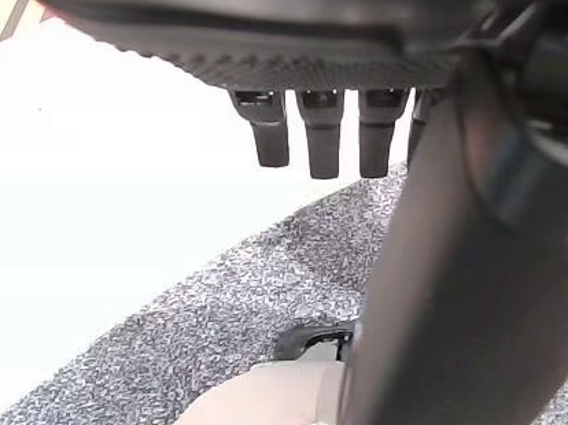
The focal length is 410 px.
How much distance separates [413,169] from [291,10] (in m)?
0.027

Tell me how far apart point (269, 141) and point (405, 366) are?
13.0cm

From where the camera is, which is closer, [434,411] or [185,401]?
[434,411]

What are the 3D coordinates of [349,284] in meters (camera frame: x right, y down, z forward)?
(0.072, 0.079, 0.458)

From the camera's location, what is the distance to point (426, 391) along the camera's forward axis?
6.0 centimetres

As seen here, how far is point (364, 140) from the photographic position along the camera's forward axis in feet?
0.540

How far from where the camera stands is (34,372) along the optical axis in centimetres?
48.4

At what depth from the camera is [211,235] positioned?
0.485 metres

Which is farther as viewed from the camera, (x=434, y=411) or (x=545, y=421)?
(x=545, y=421)

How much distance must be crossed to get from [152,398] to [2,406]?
0.485 feet

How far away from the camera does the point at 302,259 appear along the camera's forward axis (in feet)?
1.537

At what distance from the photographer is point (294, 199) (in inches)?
18.88

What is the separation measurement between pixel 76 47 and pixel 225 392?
1.544 ft

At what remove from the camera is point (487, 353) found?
0.051m

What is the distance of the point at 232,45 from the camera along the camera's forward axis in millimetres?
63

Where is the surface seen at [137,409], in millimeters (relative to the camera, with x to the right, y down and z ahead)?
(-144, 198, 467)

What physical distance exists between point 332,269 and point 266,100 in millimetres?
347

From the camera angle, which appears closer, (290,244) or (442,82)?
(442,82)

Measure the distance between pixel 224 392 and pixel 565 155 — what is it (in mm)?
274

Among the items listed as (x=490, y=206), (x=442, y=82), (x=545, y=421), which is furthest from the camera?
(x=545, y=421)

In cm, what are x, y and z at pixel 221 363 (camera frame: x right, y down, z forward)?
(-6.2, 15.8, 46.5)

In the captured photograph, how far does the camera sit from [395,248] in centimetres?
6.2

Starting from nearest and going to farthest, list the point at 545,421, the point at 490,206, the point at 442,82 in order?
the point at 490,206, the point at 442,82, the point at 545,421
